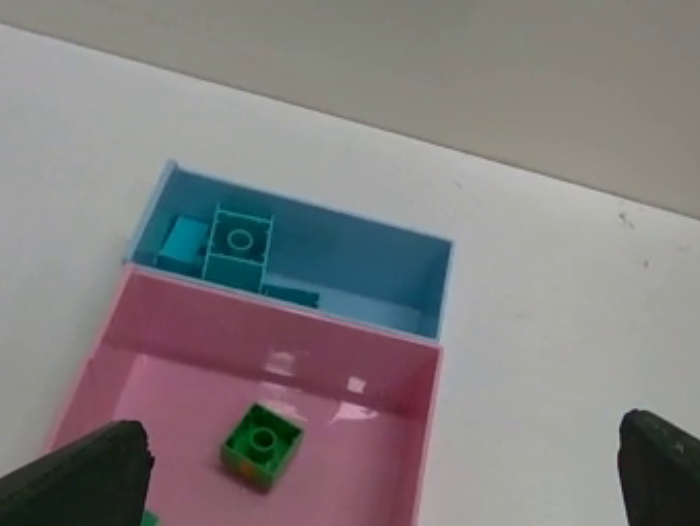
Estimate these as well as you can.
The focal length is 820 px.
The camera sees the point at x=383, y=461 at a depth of 44.9 cm.
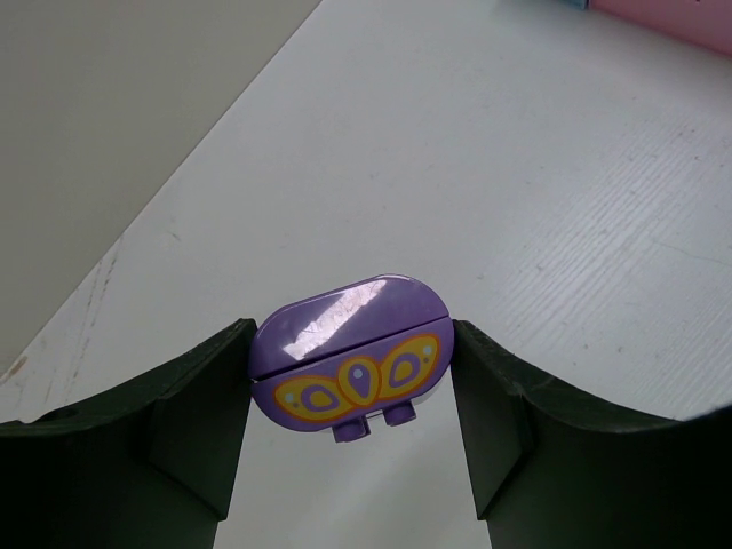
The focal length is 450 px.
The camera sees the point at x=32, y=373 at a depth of 47.7 cm.
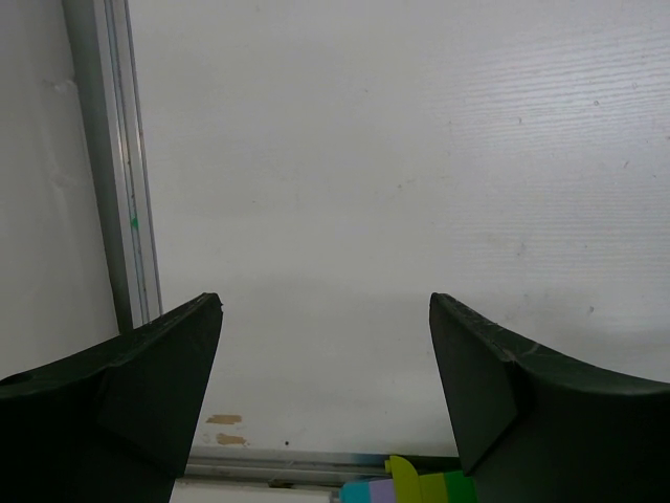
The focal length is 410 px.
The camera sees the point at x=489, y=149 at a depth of 28.2 cm.
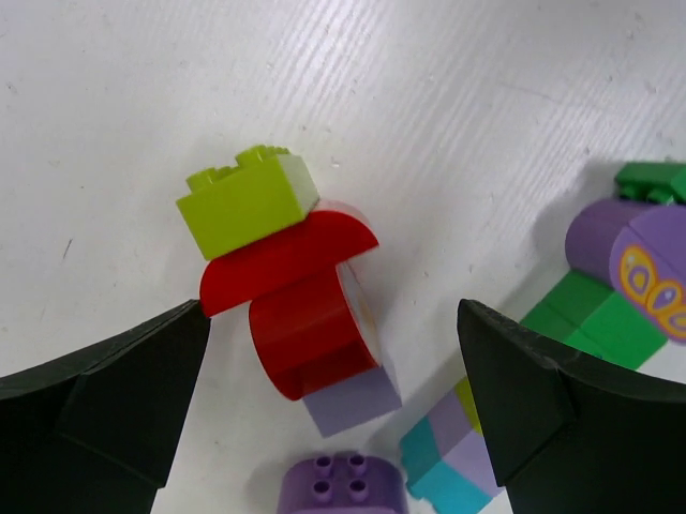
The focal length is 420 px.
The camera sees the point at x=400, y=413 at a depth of 20.3 cm.
